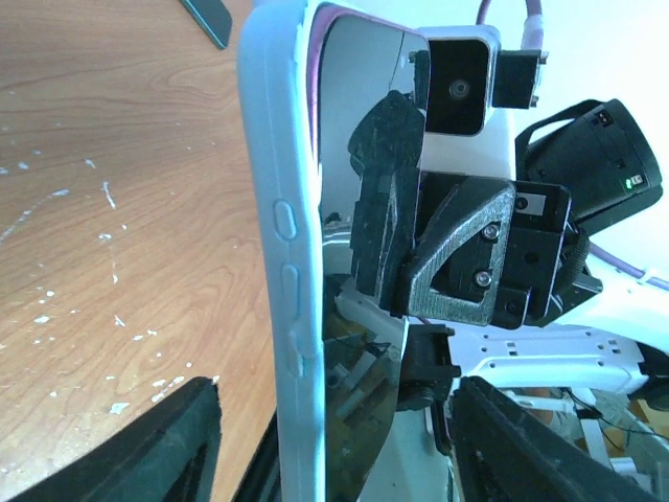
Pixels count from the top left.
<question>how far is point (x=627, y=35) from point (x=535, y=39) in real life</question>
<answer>The distance from point (x=535, y=39) to point (x=627, y=35) is 536mm.</answer>
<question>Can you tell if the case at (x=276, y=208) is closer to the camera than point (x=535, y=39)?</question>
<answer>yes</answer>
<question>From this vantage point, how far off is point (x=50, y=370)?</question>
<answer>In camera coordinates, point (x=50, y=370) has a depth of 223mm.</answer>
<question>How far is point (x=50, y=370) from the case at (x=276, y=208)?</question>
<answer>The actual distance between point (x=50, y=370) and the case at (x=276, y=208) is close to 228mm.</answer>
